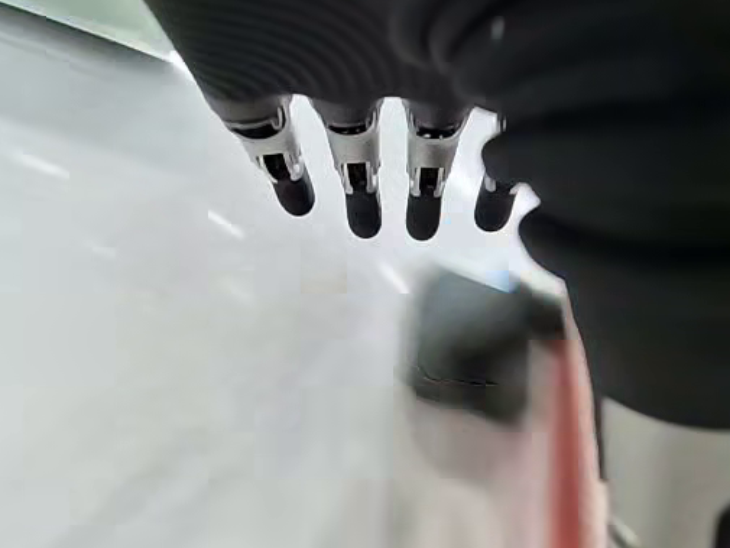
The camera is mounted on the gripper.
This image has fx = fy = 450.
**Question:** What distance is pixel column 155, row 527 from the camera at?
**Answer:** Pixel column 155, row 527 sits about 15.2 cm away.

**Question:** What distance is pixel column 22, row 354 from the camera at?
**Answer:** Pixel column 22, row 354 sits about 15.7 cm away.

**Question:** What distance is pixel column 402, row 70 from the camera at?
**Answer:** Pixel column 402, row 70 sits about 7.6 cm away.

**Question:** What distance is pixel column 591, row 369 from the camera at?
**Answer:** Pixel column 591, row 369 sits about 6.6 cm away.

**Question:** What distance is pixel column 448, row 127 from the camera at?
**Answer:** Pixel column 448, row 127 sits about 11.5 cm away.

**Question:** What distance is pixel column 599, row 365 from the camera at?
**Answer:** Pixel column 599, row 365 sits about 6.3 cm away.

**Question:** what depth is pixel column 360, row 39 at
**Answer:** The camera is 6.9 cm from pixel column 360, row 39.

